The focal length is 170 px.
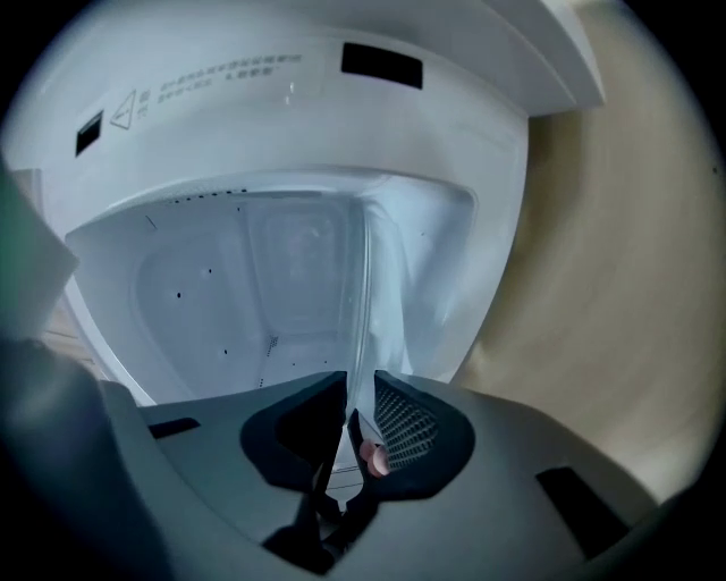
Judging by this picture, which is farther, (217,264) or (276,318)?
(276,318)

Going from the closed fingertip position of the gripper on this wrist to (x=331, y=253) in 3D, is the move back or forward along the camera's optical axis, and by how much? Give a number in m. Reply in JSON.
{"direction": "forward", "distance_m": 0.201}

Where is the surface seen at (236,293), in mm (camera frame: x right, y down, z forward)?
(-197, 11, 236)

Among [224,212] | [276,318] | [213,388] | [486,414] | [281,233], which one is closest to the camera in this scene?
[486,414]

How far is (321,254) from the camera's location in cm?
30.5

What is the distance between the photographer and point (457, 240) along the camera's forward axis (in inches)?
2.41

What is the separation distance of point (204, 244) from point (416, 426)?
10.05 inches

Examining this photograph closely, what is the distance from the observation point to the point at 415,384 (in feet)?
0.268

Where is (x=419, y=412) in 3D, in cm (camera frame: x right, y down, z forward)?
(2.5, 5.4, 6.2)

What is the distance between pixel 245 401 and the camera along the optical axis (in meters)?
0.056

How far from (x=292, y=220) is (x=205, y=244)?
0.462ft

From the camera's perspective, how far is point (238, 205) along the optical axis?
20.6 cm

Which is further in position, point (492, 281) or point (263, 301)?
point (263, 301)

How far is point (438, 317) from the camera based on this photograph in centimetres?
7.8

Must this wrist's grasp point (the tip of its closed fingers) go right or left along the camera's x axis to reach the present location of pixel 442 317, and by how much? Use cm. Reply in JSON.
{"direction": "right", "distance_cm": 4.5}

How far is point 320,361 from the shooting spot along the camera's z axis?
1.075 feet

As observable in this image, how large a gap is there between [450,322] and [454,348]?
2.3 centimetres

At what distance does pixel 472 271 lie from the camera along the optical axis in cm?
6.2

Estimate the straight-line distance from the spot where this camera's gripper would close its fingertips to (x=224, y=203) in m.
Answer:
0.244

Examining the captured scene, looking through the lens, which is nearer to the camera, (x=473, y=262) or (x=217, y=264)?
(x=473, y=262)

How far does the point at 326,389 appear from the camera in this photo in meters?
0.079

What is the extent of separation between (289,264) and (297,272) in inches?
0.83

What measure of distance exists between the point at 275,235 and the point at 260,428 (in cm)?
28.6

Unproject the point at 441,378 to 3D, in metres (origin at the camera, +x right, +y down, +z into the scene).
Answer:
(0.053, 0.060, 0.098)

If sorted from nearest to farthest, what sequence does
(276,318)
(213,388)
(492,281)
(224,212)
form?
(492,281) < (213,388) < (224,212) < (276,318)

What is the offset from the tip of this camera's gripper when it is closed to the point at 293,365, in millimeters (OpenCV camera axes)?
(-127, 104, 201)
